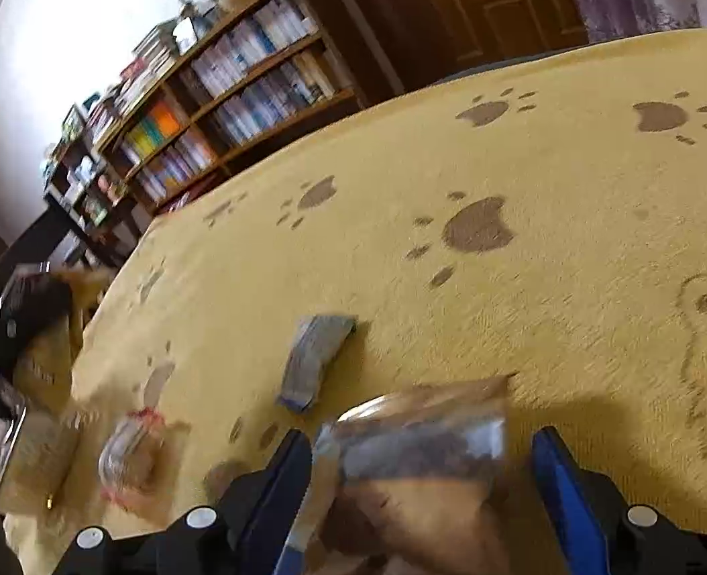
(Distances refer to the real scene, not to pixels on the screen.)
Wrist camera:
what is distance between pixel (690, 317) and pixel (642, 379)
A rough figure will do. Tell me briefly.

approx 3 cm

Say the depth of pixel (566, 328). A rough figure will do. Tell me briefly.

Approximately 13 cm.

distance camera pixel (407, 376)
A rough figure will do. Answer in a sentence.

I'd estimate 16 cm.

